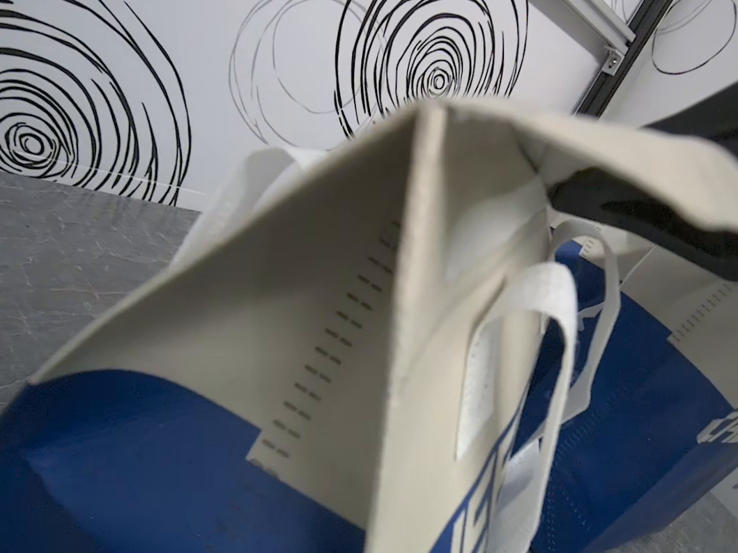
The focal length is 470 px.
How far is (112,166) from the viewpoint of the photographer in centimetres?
56.5

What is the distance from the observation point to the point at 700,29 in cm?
73.9

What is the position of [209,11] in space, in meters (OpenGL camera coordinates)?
(-0.166, 0.258, -0.541)

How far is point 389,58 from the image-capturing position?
0.66m

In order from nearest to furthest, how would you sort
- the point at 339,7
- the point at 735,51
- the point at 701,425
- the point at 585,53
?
the point at 701,425
the point at 339,7
the point at 735,51
the point at 585,53

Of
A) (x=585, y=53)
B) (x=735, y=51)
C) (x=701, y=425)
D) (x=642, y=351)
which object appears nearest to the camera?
(x=701, y=425)

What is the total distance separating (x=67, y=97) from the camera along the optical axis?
520 millimetres

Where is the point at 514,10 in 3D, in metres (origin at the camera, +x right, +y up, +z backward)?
(0.213, 0.354, -0.706)

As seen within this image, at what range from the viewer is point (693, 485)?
1.149 ft

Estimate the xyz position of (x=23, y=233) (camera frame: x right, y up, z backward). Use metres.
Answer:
(-0.289, 0.031, -0.421)

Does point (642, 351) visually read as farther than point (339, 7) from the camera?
No

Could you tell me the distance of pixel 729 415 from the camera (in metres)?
0.27

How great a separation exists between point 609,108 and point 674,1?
16.6 centimetres

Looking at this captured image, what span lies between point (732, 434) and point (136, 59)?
0.63m

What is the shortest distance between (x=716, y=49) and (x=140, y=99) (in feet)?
2.65

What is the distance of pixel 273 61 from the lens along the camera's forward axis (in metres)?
0.60

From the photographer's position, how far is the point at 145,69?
21.32 inches

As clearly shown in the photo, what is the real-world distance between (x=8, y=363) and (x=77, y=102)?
31.1 centimetres

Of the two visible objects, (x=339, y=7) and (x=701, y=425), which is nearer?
(x=701, y=425)

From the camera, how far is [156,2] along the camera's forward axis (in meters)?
0.52

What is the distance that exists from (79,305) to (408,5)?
509 mm

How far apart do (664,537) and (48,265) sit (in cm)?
63.7
